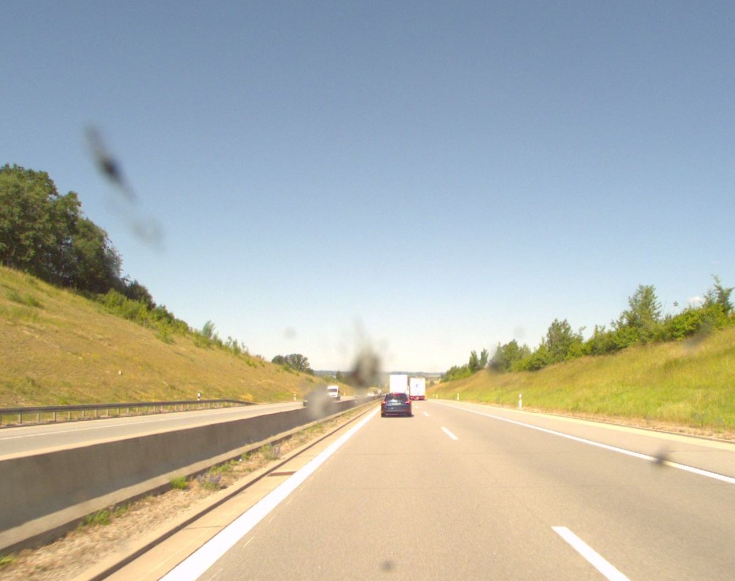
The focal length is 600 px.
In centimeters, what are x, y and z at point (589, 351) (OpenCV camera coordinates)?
(2254, 625, 5905)

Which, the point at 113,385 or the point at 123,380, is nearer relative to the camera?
the point at 113,385

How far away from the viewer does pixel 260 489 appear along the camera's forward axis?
30.5 ft

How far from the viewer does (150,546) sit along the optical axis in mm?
5921

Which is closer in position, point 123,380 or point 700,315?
point 700,315

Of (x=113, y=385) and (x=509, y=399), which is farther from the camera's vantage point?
(x=509, y=399)

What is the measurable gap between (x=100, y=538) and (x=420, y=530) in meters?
3.34

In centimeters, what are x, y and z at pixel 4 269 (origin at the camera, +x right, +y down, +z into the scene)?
(-4523, -199, 7833)

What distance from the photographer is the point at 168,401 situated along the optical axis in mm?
49262

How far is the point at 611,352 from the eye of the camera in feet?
174

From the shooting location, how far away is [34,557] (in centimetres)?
527

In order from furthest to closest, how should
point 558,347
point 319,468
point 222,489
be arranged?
point 558,347 > point 319,468 > point 222,489

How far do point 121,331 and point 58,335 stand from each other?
2478cm

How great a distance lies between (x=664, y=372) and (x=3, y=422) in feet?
109

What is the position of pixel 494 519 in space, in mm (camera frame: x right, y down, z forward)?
(1507, 2655, 6626)

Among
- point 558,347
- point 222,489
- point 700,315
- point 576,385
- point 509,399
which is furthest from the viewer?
point 558,347

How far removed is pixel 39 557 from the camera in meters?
5.21

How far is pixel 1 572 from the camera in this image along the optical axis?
15.8ft

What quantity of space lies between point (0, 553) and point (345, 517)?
344 cm

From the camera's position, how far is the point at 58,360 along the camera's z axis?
44421 mm

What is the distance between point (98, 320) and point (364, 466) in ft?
245

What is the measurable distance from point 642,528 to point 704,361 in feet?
89.3

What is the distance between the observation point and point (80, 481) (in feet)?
21.9
